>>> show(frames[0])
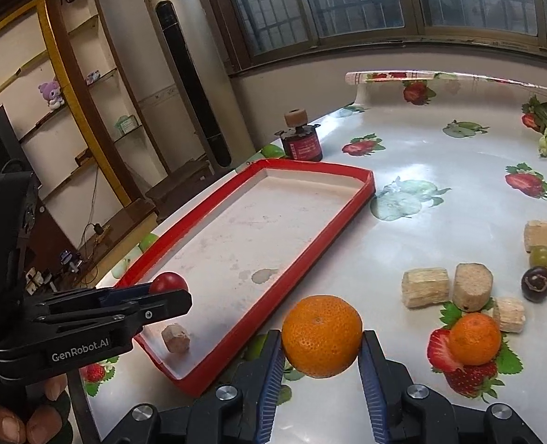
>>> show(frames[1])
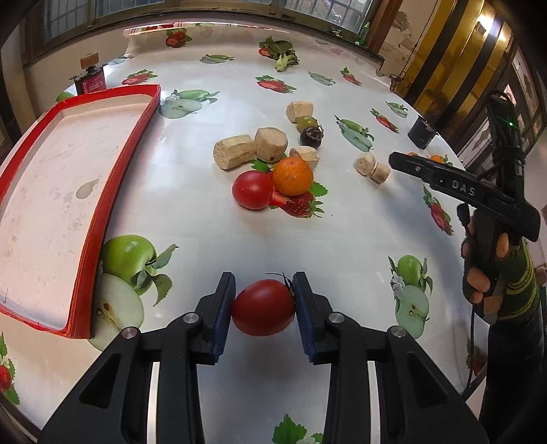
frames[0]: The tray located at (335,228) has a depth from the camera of 277 mm.
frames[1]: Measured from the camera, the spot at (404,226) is 214 mm away.
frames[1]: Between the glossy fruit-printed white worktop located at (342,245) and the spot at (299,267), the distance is 49 mm.
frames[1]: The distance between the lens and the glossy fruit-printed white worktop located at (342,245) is 179 mm.
